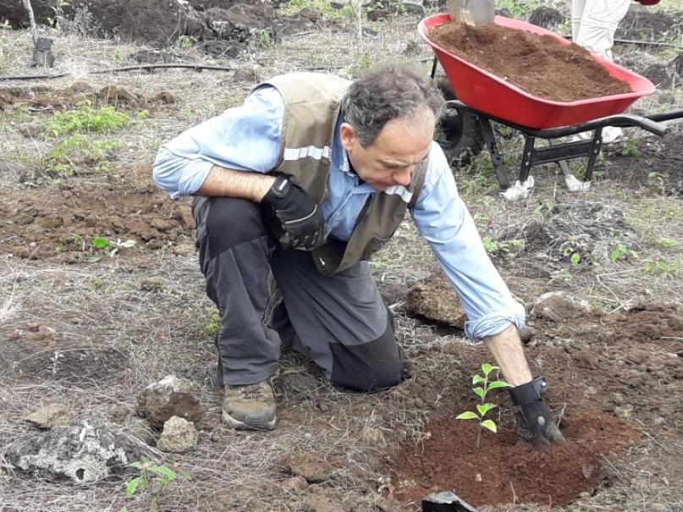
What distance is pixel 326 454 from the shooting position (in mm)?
2793

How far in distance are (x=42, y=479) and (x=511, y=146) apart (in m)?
4.44

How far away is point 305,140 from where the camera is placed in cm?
273

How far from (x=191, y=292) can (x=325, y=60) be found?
5.02m

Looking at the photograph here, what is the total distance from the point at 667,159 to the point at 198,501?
4344mm

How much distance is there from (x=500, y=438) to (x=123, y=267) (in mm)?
2016

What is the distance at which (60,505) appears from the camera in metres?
2.45

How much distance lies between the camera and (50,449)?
2.52m

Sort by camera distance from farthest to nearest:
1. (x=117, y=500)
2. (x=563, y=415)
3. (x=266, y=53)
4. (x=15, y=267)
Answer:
(x=266, y=53) > (x=15, y=267) > (x=563, y=415) > (x=117, y=500)

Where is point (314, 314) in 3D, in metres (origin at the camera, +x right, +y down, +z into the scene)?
(-0.10, 0.22, 3.28)

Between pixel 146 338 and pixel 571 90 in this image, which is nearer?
pixel 146 338

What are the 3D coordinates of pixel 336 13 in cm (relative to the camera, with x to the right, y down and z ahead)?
(-6, -304, 1078)

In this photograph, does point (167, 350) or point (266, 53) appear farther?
point (266, 53)

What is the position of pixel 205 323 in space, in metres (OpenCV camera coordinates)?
(-0.57, 0.28, 3.59)

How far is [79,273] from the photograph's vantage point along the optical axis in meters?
3.94

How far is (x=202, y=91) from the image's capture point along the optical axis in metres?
7.22

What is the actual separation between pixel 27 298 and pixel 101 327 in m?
0.41

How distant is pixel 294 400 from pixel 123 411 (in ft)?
2.03

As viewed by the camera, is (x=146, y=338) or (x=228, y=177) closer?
(x=228, y=177)

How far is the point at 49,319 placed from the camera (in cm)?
349

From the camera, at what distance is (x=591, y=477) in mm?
2709

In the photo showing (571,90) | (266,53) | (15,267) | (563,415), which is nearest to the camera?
(563,415)

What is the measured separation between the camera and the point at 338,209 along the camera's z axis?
2885 millimetres
